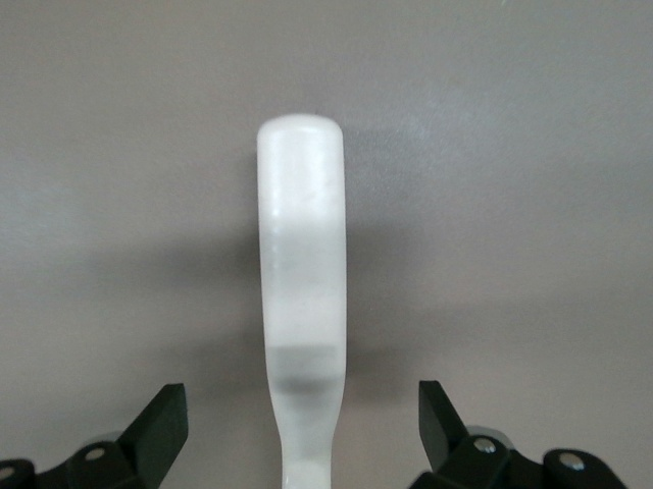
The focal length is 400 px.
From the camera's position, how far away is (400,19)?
0.660ft

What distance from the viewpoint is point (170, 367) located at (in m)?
0.227

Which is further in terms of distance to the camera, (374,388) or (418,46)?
(374,388)

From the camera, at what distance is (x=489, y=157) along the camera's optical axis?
208 mm

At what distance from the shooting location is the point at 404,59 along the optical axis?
0.667 feet

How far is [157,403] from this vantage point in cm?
13.1

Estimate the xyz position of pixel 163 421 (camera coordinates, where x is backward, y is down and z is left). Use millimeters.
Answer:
(-128, 57, 54)

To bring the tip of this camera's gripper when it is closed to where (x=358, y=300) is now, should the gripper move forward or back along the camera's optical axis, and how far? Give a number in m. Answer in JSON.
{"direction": "forward", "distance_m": 0.055}

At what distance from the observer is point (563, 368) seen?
0.723 ft

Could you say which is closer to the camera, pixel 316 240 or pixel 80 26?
pixel 316 240

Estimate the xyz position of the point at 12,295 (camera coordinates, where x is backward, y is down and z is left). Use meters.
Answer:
(-0.226, 0.029, 0.183)

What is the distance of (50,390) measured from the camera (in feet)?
0.762

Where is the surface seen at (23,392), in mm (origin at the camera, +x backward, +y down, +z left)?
(-233, 87, 182)

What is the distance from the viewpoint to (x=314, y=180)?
0.160 meters

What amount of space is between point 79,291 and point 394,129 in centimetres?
19.9

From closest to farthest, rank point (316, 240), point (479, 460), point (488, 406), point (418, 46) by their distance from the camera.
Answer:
point (479, 460) → point (316, 240) → point (418, 46) → point (488, 406)

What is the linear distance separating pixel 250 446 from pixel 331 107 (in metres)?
0.198

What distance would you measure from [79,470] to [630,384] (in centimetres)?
26.3

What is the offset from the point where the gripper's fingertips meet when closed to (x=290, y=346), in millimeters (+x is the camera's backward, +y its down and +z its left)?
(-3, -17, 6)

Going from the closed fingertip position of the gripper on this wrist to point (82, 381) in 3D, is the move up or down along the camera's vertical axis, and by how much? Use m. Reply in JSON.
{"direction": "down", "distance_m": 0.020}

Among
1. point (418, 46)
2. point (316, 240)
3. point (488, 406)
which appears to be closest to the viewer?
point (316, 240)

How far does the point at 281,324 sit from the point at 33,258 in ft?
0.528

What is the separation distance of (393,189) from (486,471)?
14.5cm

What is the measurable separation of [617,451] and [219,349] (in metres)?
0.235

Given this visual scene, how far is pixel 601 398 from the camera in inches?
8.72

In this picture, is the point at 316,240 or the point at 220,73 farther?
the point at 220,73

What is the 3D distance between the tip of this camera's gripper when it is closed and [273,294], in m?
0.041
